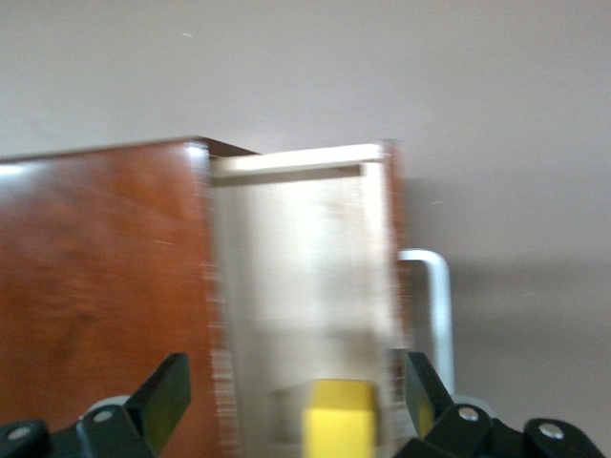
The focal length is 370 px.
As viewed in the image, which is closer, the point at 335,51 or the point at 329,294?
the point at 329,294

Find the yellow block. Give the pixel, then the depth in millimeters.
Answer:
[339, 418], 252 millimeters

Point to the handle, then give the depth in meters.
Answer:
(433, 306), 0.426 meters

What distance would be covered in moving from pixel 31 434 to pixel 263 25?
0.436m

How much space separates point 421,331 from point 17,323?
386 mm

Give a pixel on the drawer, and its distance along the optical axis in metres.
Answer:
(306, 296), 0.297 metres

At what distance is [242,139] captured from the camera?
17.36 inches

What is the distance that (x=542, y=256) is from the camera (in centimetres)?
40.1

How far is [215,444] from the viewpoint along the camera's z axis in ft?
0.847

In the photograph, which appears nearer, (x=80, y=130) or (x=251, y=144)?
(x=251, y=144)

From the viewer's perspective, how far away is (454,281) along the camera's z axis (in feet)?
1.378

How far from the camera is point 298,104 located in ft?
1.395

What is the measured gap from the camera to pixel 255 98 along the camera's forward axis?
432 mm

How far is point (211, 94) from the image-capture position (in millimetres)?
441

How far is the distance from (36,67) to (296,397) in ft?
1.695

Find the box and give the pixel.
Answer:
[101,286]

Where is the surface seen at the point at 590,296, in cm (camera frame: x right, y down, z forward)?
(30.6, 6.9, 39.8)

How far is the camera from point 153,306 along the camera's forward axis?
254mm

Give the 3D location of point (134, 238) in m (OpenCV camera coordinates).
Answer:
(-0.118, 0.003, 0.250)

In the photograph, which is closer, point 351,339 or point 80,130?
point 351,339

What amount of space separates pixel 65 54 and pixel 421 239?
497 mm
